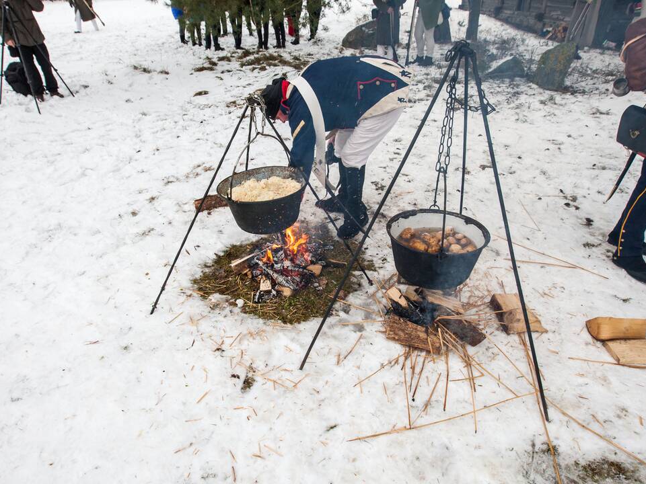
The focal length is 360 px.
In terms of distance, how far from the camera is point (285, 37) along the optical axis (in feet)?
43.3

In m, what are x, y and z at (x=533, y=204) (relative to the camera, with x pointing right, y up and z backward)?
(2.76, 0.50, -4.78)

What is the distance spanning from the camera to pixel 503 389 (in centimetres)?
268

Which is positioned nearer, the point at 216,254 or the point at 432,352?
the point at 432,352

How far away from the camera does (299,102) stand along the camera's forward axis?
3.22 meters

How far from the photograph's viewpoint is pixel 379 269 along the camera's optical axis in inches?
150

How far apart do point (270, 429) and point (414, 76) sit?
30.4ft

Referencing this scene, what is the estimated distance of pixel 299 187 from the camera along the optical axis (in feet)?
11.6

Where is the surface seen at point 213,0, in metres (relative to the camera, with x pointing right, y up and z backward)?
(-2.79, 6.15, -9.18)

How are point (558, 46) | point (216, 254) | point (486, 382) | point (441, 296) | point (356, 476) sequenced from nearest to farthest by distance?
point (356, 476) → point (486, 382) → point (441, 296) → point (216, 254) → point (558, 46)

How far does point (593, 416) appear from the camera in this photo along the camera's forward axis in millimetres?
2482

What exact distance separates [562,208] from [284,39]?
10.9 metres

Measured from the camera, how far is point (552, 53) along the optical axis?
7.86 meters

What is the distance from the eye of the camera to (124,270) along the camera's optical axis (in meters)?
3.86

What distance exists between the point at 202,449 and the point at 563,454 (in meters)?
2.32

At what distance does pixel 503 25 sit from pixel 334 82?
15649 millimetres

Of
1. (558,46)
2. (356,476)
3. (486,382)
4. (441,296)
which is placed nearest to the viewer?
(356,476)

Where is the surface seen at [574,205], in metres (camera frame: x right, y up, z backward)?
(3.25, 0.48, -4.72)

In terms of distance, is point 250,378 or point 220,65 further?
point 220,65

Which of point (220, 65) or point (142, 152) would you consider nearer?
point (142, 152)

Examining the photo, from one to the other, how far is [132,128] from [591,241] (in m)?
7.81

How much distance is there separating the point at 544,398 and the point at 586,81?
8801 mm

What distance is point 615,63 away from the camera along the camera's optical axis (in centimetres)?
927
